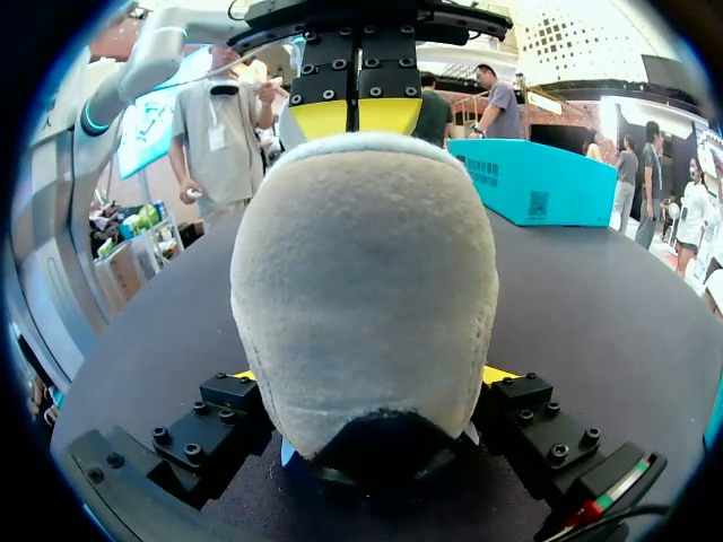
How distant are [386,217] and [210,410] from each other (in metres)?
0.080

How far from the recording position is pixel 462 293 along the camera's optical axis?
5.0 cm

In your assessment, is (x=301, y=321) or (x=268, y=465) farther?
(x=268, y=465)

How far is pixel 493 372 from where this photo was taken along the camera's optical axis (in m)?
0.089

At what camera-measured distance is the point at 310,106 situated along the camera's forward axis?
2.44 inches

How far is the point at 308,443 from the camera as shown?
0.051 meters

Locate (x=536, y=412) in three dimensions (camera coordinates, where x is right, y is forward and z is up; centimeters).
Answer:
(5.2, 5.5, -4.4)

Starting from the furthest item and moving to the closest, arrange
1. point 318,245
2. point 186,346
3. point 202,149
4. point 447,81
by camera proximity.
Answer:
point 447,81
point 202,149
point 186,346
point 318,245

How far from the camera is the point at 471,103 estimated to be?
5.190 metres

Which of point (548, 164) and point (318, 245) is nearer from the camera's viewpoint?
point (318, 245)

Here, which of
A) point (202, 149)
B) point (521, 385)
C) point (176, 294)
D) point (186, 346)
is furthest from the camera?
point (202, 149)

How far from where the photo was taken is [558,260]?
23.3 cm

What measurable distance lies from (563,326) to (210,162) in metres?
1.176

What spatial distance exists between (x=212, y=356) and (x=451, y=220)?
0.628 ft

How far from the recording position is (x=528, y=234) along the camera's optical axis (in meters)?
0.305

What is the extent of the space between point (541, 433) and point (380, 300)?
6.1 cm

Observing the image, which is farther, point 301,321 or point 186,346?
point 186,346

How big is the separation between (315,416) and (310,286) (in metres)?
0.032

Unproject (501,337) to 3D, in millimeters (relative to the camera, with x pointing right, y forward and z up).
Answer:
(88, 148, -42)

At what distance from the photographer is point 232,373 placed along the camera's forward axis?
0.135 meters

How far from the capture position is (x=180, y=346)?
6.11 inches

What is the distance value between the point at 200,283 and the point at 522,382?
342mm

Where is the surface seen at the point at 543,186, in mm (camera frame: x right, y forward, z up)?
(271, 296, 148)
